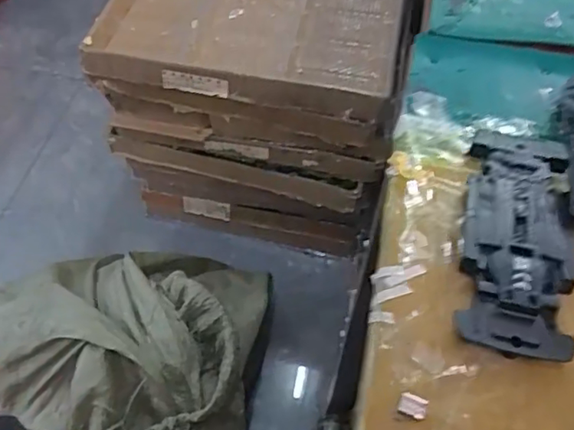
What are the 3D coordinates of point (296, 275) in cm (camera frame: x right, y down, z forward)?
(1.9, 12.7, 125.4)

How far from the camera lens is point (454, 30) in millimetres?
387

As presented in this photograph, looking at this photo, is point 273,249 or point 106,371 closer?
point 106,371

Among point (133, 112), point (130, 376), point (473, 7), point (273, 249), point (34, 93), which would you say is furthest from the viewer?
point (34, 93)

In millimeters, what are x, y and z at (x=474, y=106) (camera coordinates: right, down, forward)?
(110, -65, 350)

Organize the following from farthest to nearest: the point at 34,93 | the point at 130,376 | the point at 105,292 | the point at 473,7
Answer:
1. the point at 34,93
2. the point at 105,292
3. the point at 130,376
4. the point at 473,7

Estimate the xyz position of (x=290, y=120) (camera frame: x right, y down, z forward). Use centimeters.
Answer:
(0.5, -14.1, 85.7)

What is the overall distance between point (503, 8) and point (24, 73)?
1.378 m

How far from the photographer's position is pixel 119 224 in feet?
4.133

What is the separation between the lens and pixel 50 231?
1270 mm

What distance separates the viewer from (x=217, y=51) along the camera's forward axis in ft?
2.858

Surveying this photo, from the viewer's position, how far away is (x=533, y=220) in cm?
28.1

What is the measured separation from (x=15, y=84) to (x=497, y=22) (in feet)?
4.526

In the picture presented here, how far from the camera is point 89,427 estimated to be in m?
0.712

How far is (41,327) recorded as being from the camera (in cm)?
77.6

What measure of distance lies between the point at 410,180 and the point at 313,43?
0.659 m

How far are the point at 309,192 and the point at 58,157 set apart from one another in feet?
2.255

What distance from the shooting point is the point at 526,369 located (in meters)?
0.252

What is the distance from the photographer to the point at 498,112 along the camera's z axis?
34.9 cm

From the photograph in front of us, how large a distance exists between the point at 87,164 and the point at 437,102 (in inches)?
43.95

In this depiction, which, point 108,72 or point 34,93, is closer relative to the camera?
point 108,72

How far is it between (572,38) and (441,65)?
0.090 metres
